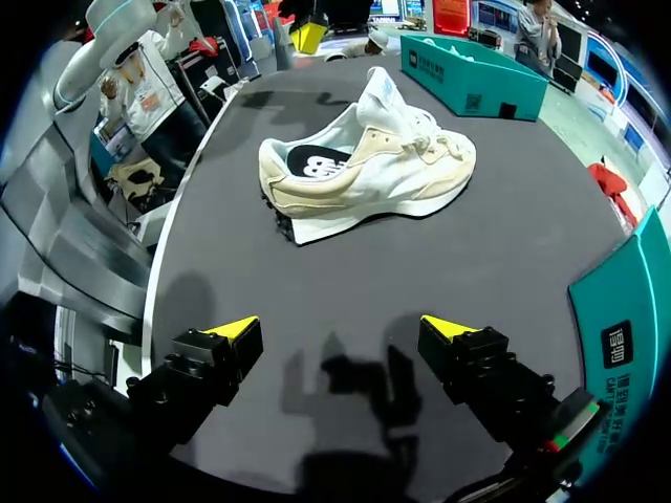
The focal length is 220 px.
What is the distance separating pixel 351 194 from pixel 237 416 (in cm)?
27.9

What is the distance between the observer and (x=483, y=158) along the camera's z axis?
0.305 meters

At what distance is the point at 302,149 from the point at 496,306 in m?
0.281

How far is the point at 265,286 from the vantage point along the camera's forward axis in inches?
9.93

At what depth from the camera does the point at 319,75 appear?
2.011ft

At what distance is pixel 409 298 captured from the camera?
21.9cm

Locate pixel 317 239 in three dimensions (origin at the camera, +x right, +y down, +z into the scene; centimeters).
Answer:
(-2.5, -0.3, 27.4)

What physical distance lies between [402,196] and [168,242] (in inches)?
15.75

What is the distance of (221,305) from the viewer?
0.810 ft

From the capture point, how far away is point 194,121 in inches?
36.69

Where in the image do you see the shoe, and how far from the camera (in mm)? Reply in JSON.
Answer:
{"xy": [367, 161], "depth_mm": 199}

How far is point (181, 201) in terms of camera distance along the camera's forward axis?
1.241 ft

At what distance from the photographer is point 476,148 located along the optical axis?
321 millimetres

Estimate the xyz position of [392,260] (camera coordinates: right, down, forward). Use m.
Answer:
(0.062, 0.021, 0.244)

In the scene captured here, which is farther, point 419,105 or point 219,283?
point 419,105

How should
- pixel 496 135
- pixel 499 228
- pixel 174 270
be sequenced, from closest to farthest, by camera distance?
pixel 499 228, pixel 174 270, pixel 496 135

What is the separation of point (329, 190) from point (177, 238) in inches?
12.08

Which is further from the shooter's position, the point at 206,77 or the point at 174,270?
the point at 206,77
